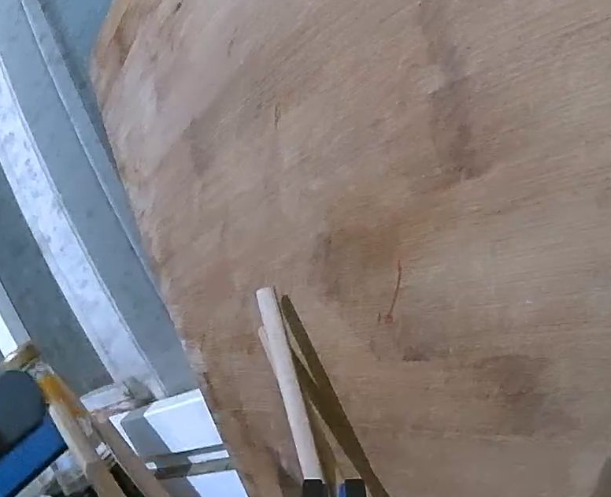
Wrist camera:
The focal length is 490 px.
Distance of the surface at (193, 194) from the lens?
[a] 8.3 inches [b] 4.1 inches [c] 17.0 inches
a
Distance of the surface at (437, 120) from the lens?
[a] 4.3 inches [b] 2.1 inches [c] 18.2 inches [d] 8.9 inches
a
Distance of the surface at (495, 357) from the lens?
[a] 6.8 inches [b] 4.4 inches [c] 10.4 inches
b
